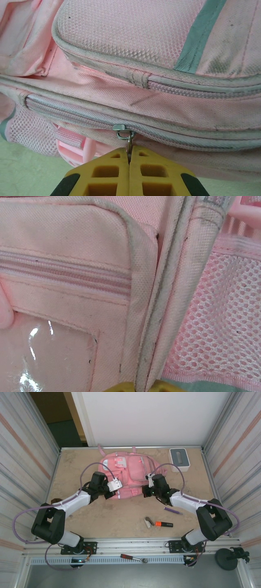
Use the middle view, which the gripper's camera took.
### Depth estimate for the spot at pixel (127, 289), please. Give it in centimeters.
9.6 centimeters

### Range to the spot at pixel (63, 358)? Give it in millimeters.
110 millimeters

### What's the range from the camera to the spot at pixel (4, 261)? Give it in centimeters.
12.3 centimeters

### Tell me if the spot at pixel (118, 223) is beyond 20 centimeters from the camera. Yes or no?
No

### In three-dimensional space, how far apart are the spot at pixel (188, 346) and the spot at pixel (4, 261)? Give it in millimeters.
102 millimeters

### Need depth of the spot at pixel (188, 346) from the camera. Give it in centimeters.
10.1 centimeters

